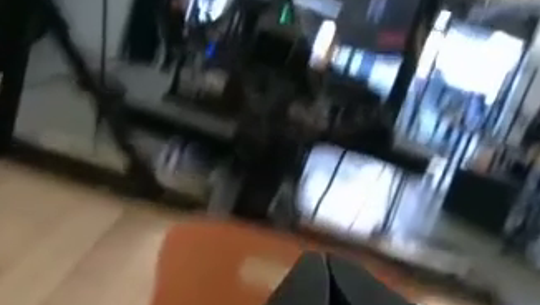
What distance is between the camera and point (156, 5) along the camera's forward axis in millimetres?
5067

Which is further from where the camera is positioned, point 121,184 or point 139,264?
point 121,184

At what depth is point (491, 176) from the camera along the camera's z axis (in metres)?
4.909

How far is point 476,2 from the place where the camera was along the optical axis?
4810mm

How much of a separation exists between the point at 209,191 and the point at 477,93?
177.90 inches

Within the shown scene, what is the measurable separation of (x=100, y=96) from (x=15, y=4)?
0.149m

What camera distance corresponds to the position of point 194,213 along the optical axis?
761 millimetres

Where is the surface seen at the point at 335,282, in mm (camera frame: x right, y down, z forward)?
(11, 22, 89)

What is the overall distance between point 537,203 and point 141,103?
15.252 ft

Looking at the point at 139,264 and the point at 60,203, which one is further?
the point at 60,203

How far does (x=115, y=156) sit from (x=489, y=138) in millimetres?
4630

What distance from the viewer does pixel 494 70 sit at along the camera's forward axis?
4826 millimetres

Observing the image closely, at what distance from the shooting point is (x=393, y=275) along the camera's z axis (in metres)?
0.775

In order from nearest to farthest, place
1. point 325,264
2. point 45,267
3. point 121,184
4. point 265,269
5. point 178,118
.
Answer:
point 325,264
point 265,269
point 45,267
point 121,184
point 178,118

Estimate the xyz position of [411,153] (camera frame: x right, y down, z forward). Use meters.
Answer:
(0.301, 0.003, 1.148)

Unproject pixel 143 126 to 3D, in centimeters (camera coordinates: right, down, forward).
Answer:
(-25.5, -5.0, 109.5)

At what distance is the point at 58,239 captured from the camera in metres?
0.565

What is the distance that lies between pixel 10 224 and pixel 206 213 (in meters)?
0.262

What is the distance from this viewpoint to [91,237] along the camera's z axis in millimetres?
594

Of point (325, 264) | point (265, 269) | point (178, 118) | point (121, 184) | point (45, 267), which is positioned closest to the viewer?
point (325, 264)

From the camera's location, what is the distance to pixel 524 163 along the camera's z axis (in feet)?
15.896

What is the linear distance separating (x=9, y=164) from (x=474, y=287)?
686mm
